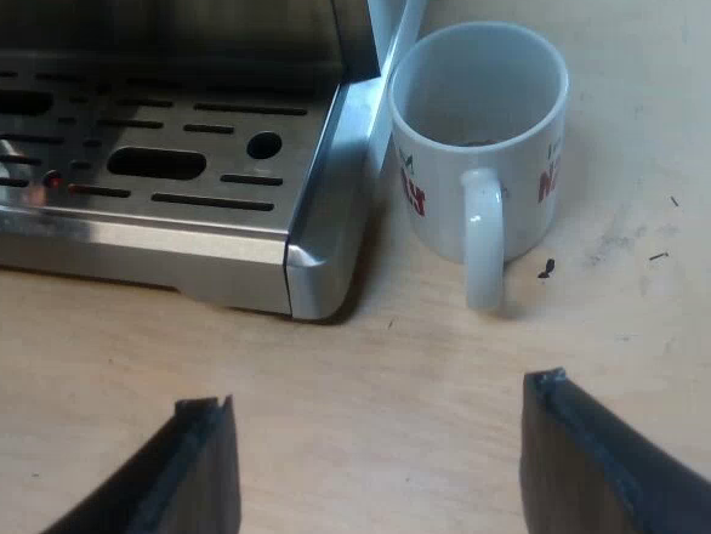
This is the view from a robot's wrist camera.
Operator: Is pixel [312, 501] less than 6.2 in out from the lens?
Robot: No
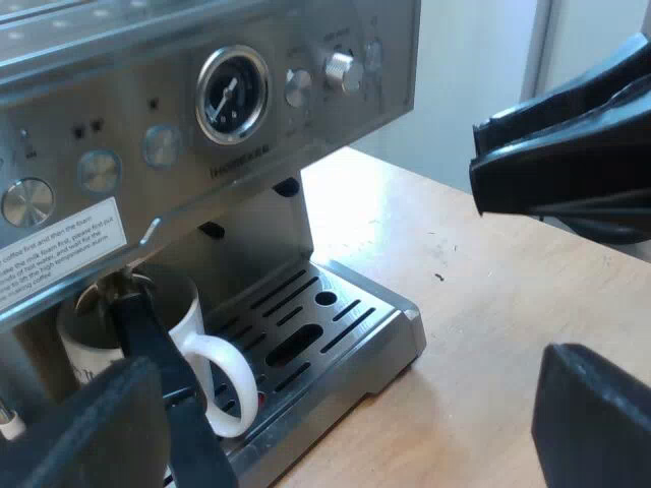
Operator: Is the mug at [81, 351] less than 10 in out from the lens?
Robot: No
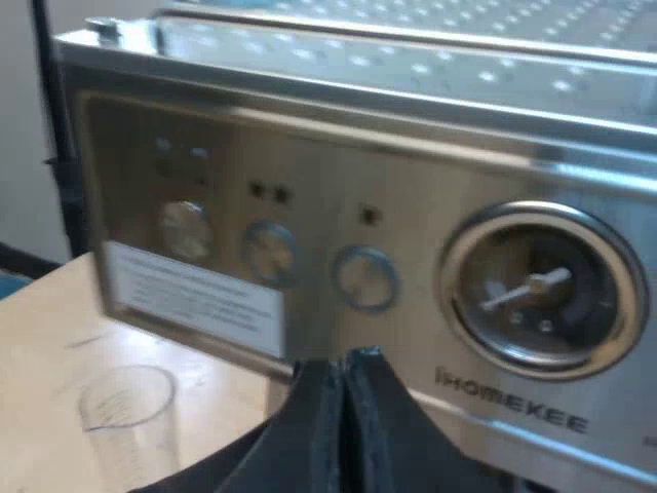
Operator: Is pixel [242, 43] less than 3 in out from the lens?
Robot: No
